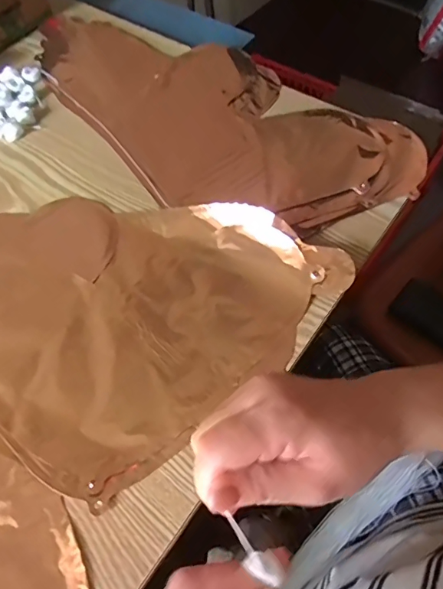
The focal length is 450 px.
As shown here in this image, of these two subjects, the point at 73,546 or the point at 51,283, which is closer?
the point at 73,546

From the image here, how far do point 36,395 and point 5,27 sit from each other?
1.600 feet

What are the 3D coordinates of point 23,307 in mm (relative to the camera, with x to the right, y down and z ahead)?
(-171, 11, 390)

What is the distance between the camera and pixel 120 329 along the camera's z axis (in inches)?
14.62

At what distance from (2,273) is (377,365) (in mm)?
455

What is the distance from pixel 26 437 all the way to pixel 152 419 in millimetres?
93

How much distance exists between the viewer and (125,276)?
1.301ft

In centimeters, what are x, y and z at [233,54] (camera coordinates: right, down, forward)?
(1.4, -29.3, 55.1)

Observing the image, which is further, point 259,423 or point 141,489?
point 141,489

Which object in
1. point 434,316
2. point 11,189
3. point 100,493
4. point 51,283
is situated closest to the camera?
point 100,493

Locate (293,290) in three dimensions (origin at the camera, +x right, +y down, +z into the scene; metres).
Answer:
(0.059, -0.003, 0.374)

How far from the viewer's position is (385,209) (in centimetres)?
42.4

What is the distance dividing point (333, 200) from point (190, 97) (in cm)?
21.4

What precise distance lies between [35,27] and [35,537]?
1.963 feet

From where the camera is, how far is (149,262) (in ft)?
1.32

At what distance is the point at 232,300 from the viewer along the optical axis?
1.241 feet

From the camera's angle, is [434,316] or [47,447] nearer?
[47,447]

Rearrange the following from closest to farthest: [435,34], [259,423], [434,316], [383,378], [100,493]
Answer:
1. [259,423]
2. [383,378]
3. [100,493]
4. [434,316]
5. [435,34]

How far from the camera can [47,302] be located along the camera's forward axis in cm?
39.0

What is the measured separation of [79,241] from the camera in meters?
0.42

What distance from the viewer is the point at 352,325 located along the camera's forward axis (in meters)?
0.73

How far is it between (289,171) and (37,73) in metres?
0.33

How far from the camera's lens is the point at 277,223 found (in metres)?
0.39
